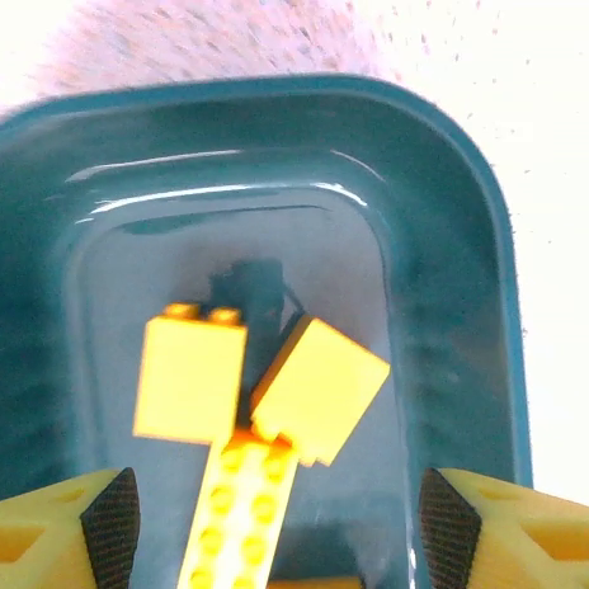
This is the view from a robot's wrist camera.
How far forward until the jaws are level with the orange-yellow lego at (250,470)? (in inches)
2.7
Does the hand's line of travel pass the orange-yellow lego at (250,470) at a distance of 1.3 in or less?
nope
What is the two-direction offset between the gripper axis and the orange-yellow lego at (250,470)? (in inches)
left: 0.4, down: 2.3
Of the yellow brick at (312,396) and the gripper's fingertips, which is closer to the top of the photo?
the yellow brick at (312,396)
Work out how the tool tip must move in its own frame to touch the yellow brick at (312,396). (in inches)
right: 0.5, down: 1.1, forward: 2.8
